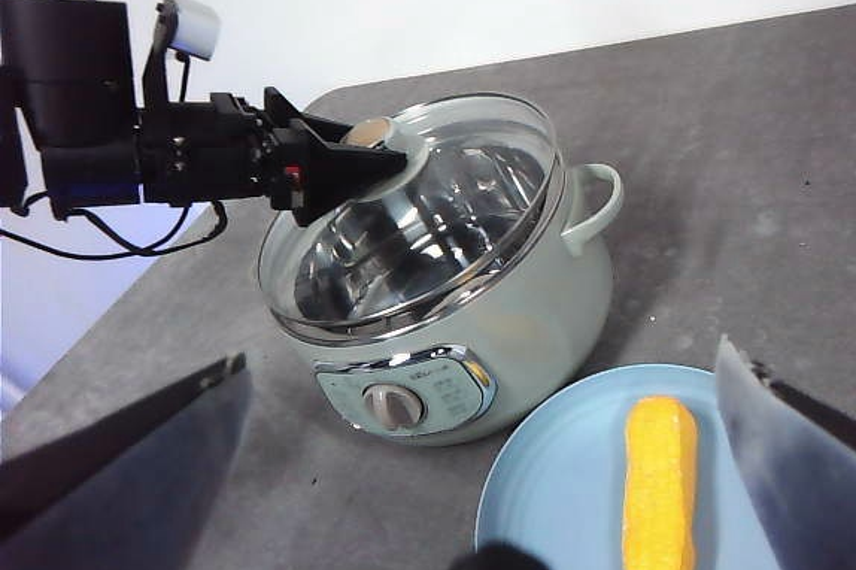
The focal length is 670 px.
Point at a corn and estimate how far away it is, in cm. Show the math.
Position in the image: (661, 426)
Endpoints: (626, 498), (693, 499)
Apparent span = √((693 - 626)² + (499 - 498)²) = 67 px
True span ≈ 3.6 cm
Distance from the camera = focal length × true span / apparent span = 670 × 3.6 / 67 = 36.0 cm
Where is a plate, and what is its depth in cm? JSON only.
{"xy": [552, 500], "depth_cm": 42.5}
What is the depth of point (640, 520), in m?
0.362
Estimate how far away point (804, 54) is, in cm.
67.4
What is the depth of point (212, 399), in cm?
11.0
